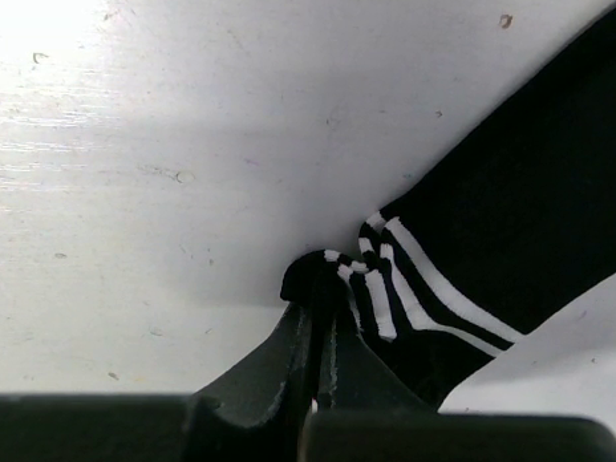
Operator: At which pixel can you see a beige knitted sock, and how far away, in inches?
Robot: Beige knitted sock not visible
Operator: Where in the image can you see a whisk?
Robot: Not in the image
Operator: Could you check if pixel (130, 274) is closer to the camera than 3 in? Answer yes or no.
Robot: No
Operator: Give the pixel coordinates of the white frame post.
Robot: Can't see any white frame post
